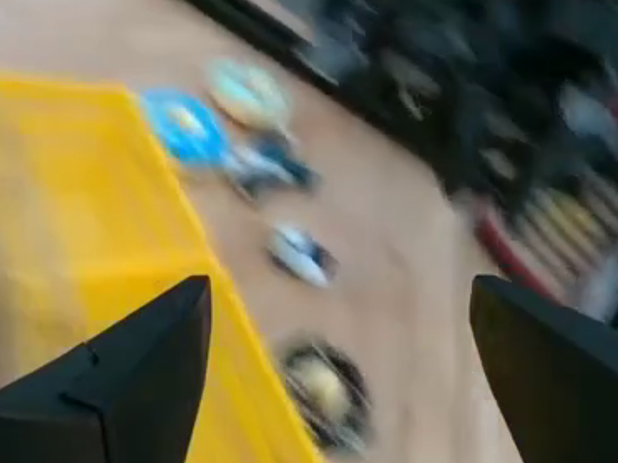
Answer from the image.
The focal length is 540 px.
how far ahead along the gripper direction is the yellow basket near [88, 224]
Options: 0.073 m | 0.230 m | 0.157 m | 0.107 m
0.230 m

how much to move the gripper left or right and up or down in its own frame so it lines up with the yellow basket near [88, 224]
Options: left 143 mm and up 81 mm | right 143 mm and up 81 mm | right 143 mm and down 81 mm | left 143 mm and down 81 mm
left 143 mm and down 81 mm

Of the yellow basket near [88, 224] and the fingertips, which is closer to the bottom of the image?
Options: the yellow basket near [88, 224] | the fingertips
the fingertips

